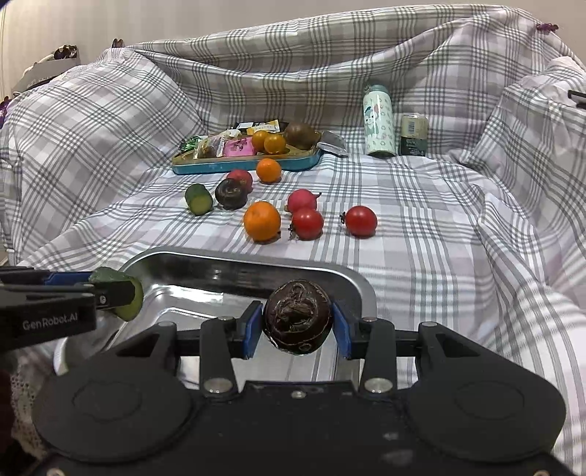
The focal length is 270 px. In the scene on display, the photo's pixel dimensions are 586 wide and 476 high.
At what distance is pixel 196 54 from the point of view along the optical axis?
53.7 cm

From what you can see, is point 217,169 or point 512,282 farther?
point 217,169

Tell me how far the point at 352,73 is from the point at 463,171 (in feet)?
1.006

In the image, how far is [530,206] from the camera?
29.7 cm

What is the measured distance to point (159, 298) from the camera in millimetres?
253

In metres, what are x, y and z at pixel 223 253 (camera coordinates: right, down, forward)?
(-0.075, 0.014, 0.261)

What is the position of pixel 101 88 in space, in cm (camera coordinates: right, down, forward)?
(-44.7, -34.0, 42.4)

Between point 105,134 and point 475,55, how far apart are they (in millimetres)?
756

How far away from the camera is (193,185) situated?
35.8 cm

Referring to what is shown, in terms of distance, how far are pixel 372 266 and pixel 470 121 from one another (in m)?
0.436

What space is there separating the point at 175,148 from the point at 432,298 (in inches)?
23.16

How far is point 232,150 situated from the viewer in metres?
0.486

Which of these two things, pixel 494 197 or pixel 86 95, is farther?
pixel 86 95

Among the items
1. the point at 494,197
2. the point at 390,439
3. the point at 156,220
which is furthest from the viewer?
the point at 156,220

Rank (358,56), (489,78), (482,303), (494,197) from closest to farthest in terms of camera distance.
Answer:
(482,303)
(494,197)
(489,78)
(358,56)

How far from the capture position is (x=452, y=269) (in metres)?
0.241

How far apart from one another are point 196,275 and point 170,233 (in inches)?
3.76

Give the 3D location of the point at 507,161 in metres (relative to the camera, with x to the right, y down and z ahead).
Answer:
(0.371, -0.140, 0.370)

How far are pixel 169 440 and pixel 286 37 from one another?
0.648 metres

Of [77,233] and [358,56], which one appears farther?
[358,56]

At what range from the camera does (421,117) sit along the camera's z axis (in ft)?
1.565

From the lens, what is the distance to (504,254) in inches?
7.14

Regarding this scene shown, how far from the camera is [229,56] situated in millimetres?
544
